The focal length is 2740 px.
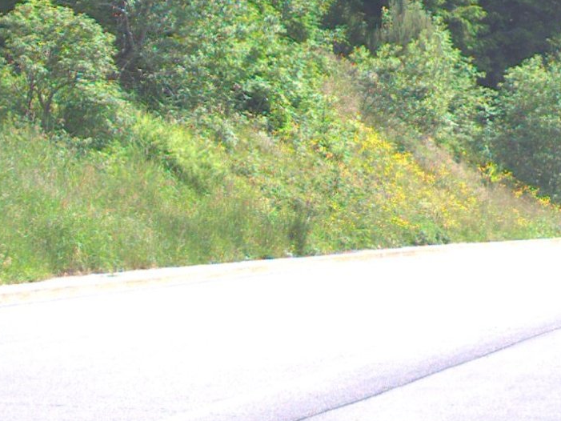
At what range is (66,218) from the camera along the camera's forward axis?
41.2 m

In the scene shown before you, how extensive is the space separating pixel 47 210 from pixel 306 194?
42.9 feet

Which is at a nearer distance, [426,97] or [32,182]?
[32,182]

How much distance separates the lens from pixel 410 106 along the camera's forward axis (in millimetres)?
66244

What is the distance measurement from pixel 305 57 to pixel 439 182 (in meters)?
5.00

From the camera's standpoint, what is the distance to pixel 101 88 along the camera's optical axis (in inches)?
1846

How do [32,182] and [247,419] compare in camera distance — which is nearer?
[247,419]

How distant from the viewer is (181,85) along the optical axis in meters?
54.5

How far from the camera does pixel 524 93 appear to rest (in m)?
79.1

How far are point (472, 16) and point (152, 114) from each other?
101 feet

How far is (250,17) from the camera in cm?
5471

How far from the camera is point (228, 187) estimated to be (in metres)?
48.7

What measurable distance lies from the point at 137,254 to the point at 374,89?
24209 mm

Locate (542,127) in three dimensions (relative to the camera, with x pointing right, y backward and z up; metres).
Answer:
(6.95, -72.69, 2.20)

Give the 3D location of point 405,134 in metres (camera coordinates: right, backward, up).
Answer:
(2.86, -62.62, 1.71)

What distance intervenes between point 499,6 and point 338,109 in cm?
1921

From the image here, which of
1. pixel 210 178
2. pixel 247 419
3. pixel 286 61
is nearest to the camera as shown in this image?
pixel 247 419

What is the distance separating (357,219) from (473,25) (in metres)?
24.1

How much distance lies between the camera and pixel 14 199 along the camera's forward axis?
131 ft

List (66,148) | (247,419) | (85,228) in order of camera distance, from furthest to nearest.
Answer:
1. (66,148)
2. (85,228)
3. (247,419)

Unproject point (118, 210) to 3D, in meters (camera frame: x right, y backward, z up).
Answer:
(-2.54, -43.07, 0.01)

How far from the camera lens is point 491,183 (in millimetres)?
64934
